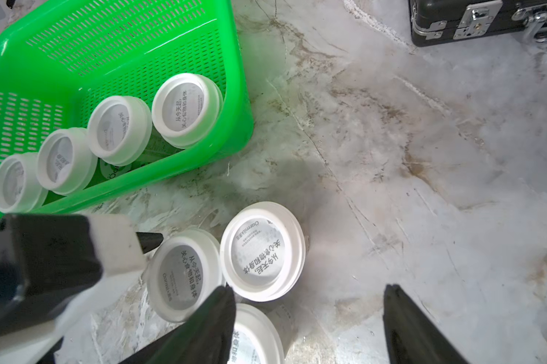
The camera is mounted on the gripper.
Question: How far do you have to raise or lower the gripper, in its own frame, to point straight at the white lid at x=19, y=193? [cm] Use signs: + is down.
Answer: +8.0

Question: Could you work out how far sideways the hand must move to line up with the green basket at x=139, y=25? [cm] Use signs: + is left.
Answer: +24.3

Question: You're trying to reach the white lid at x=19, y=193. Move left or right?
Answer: left

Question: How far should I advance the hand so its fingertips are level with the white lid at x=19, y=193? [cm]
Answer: 18.0

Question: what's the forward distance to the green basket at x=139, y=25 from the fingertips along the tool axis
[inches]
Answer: 12.8

